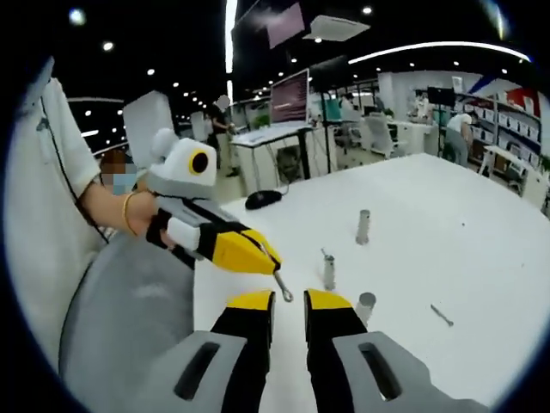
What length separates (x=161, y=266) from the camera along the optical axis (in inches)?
10.49

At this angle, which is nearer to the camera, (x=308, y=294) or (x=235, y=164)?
(x=308, y=294)

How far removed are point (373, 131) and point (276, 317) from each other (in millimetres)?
3298

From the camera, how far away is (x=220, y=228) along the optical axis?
139 millimetres

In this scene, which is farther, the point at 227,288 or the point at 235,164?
the point at 235,164

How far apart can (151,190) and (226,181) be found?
3380 mm

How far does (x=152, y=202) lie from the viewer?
0.509ft

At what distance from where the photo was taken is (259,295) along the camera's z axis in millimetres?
97

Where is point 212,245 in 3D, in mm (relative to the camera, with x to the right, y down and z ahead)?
(-54, 27, 129)

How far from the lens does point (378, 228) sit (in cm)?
34.6

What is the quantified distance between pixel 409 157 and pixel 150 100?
16.192 ft

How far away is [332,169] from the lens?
7.386 ft

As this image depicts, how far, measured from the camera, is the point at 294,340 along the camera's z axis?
0.610ft

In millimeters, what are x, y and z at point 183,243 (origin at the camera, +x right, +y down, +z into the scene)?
(-82, 27, 132)

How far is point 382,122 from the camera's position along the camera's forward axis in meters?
2.351

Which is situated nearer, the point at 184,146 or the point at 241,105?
the point at 184,146

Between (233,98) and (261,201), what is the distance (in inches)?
214.11
